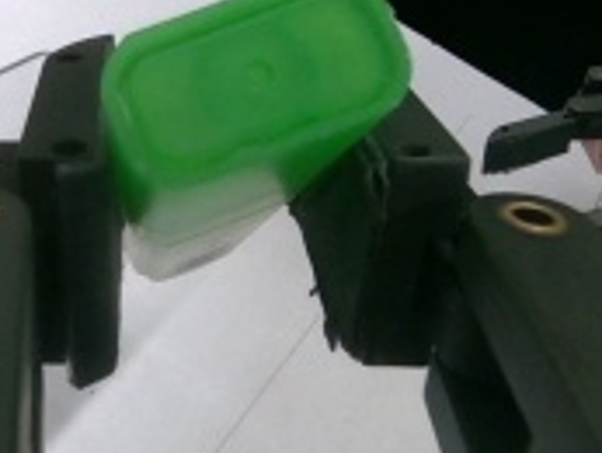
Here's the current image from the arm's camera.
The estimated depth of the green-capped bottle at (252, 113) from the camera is 79 mm.
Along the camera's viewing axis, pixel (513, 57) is 881 mm out.
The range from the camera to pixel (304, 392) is 329 mm.
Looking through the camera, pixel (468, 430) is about 84 mm away.
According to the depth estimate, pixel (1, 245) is 69 mm from the camera.
